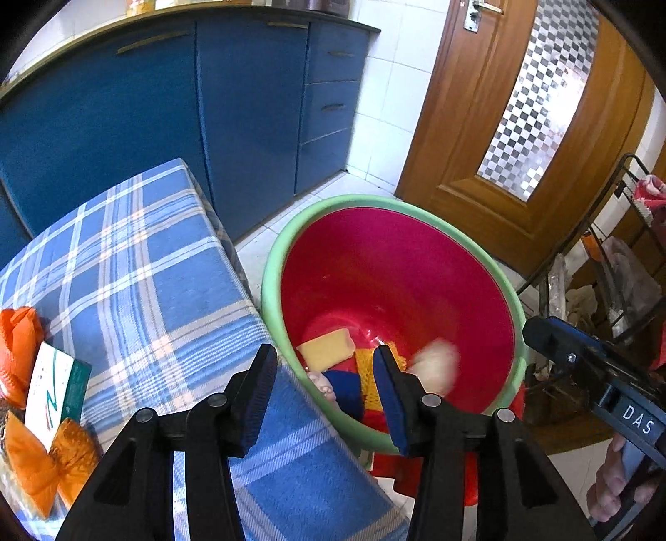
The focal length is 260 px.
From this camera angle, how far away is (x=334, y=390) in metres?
0.359

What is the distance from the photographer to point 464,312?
0.939ft

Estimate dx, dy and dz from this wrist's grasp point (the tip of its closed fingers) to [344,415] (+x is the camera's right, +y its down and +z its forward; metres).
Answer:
(0.011, 0.045, 0.012)

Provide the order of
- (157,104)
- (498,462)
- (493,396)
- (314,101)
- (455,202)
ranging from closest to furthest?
(498,462) < (493,396) < (157,104) < (314,101) < (455,202)

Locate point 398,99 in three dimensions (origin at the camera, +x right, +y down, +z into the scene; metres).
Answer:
(0.295, -0.777, 0.843)

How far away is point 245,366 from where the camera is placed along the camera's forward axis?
0.434ft

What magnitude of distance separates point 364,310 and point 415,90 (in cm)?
94.8

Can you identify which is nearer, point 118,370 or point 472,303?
point 118,370

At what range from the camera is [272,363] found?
0.112 m

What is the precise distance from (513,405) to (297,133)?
925 millimetres

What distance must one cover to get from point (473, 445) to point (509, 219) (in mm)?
1095

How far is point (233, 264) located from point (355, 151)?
1.173 metres

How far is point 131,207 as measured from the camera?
19.9cm

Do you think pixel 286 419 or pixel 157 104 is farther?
pixel 157 104

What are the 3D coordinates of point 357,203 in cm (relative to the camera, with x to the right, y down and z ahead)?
(3.0, -8.2, 25.0)

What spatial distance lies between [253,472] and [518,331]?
0.800ft

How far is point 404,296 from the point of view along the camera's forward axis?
0.363m

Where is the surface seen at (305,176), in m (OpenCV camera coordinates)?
(-0.090, -0.445, 0.992)

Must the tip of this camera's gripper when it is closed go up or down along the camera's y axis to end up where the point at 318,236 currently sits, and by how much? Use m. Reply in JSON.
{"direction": "up", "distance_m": 0.080}

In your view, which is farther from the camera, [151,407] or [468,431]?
[151,407]

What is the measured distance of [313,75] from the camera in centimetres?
63.6

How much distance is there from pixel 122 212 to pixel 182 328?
16.8 cm

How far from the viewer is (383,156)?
109.0 cm

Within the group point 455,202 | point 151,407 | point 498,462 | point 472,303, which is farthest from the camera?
point 455,202

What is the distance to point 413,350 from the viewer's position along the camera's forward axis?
394 millimetres

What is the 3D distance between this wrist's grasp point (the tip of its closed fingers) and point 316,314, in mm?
274

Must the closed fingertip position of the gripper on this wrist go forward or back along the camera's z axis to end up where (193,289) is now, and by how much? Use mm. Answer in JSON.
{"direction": "forward", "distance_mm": 25}
